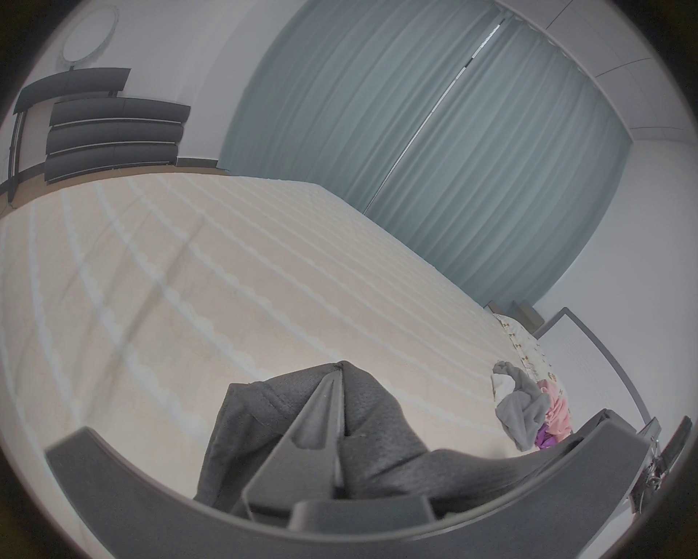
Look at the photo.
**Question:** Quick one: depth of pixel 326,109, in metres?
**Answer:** Pixel 326,109 sits about 1.13 m away.

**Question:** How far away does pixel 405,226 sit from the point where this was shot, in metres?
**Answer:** Its depth is about 1.35 m.

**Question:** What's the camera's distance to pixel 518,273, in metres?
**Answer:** Close to 1.22 m.

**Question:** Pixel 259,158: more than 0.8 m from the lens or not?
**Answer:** yes

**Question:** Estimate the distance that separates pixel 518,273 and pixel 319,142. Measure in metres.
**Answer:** Estimated: 1.91 m.

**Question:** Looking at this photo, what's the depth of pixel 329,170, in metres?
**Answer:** 1.33 m or so.

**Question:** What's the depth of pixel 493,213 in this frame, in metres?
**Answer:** I'd estimate 1.12 m.

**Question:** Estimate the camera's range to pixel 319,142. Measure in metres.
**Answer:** Roughly 1.26 m from the viewpoint.

